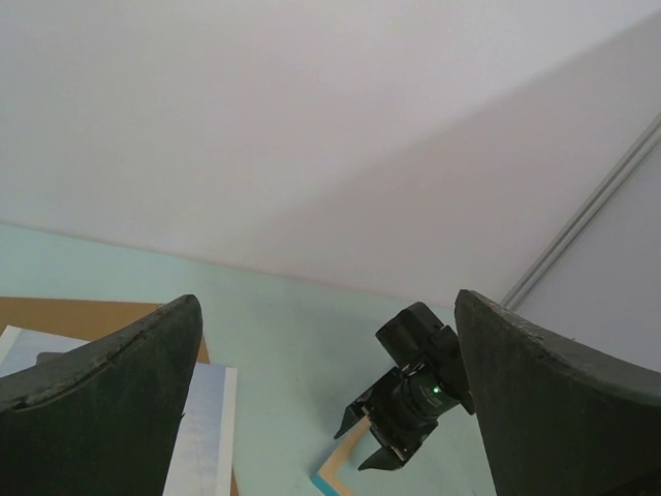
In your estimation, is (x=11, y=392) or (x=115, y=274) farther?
(x=115, y=274)

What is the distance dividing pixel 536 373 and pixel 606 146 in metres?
0.977

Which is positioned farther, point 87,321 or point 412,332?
point 87,321

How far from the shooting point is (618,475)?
0.066m

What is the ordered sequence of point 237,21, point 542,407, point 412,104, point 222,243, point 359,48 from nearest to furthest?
1. point 542,407
2. point 237,21
3. point 359,48
4. point 412,104
5. point 222,243

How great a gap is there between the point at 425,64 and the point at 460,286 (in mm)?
541

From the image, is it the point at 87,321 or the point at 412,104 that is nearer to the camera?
the point at 87,321

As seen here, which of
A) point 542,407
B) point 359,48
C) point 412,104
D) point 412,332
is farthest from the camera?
point 412,104

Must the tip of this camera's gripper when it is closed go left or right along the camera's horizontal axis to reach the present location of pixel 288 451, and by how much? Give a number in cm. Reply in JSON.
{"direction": "left", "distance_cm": 5.4}

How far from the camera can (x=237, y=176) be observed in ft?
2.397

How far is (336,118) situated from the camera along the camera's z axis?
710 millimetres

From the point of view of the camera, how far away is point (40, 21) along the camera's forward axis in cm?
53.8

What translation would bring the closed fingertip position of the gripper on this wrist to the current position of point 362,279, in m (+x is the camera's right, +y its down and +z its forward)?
(0.069, 0.049, 0.799)

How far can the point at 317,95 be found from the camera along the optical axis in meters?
0.680

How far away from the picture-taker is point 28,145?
623 mm

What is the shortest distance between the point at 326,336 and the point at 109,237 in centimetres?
40.8

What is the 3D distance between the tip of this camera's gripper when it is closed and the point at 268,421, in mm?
518

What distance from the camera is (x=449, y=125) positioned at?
77.1cm

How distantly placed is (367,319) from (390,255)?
0.472 ft

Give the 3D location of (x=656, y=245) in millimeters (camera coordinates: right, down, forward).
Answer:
(635, -5, 857)

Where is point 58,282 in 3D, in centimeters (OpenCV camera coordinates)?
(-39.7, 5.0, 64.2)

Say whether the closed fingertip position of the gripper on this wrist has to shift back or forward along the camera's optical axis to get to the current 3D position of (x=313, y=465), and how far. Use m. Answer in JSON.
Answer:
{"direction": "forward", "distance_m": 0.438}

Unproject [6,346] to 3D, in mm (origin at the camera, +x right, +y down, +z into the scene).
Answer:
(-395, 120, 536)

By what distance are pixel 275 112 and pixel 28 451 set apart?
0.660 metres

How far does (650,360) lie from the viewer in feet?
2.706

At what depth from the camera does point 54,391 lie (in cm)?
7.1

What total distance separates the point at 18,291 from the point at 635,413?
71.8cm
